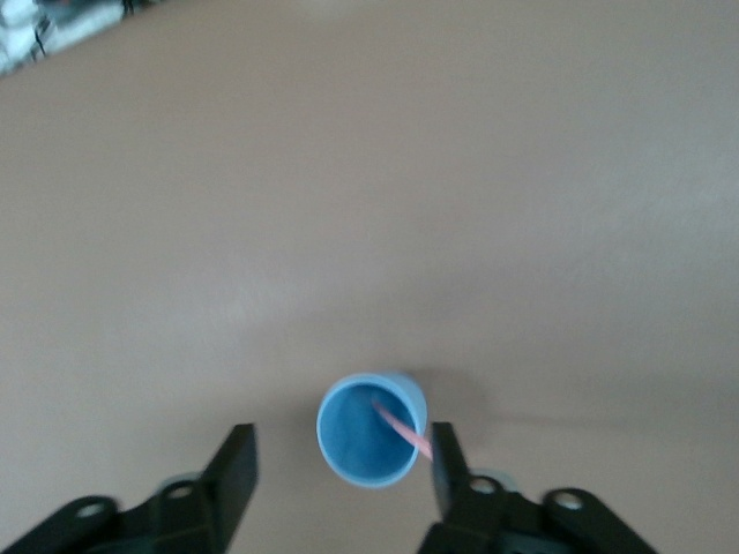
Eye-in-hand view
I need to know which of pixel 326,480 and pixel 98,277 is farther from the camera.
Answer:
pixel 98,277
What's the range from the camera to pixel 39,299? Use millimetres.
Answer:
543
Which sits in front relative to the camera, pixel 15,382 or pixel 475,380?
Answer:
pixel 475,380
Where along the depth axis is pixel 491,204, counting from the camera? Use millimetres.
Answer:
408
